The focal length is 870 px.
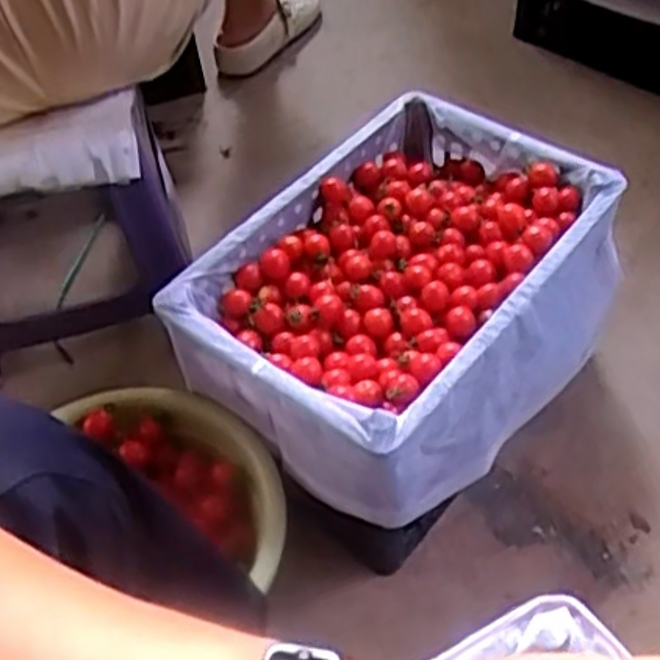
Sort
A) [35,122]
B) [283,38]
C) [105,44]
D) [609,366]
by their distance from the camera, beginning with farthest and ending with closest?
[283,38]
[609,366]
[35,122]
[105,44]

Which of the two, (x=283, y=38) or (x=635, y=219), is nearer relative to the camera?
(x=635, y=219)

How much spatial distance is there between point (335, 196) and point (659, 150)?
1.591 feet

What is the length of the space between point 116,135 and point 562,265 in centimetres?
37.7

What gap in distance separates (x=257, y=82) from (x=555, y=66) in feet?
1.267

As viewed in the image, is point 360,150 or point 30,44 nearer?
point 30,44

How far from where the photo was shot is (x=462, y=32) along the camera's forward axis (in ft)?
3.707

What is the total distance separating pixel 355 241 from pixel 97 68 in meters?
0.259

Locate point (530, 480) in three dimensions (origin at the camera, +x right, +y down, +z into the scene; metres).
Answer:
(0.181, 0.136, 0.789)

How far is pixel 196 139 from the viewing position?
1008 mm

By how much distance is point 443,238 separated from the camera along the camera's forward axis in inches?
29.47

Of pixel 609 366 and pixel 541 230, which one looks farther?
pixel 609 366

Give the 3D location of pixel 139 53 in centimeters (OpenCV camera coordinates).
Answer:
(-15.5, -22.5, 70.2)

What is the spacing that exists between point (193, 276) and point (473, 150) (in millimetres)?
299

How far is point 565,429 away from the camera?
821 millimetres

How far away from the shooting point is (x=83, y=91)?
747mm

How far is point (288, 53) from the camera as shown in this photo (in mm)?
1104

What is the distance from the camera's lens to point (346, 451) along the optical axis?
2.112ft

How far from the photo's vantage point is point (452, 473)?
68.0 centimetres

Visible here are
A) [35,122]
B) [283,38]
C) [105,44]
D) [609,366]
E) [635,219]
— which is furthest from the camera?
[283,38]

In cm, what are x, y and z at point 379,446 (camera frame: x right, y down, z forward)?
(3.4, 8.0, 60.1)

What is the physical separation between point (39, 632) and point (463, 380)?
1.480 feet

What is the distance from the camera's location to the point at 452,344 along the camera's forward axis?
68.4 centimetres
